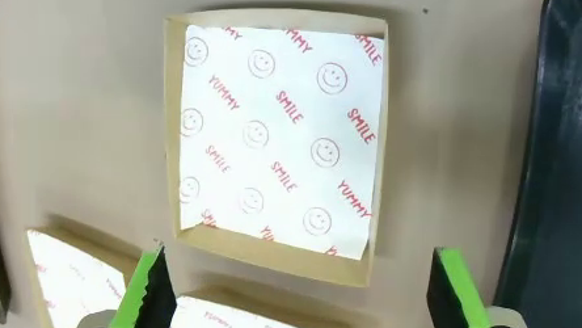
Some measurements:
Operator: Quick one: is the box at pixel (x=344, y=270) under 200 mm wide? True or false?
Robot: True.
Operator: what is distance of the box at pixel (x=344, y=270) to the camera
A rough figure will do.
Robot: It's 264 mm away.
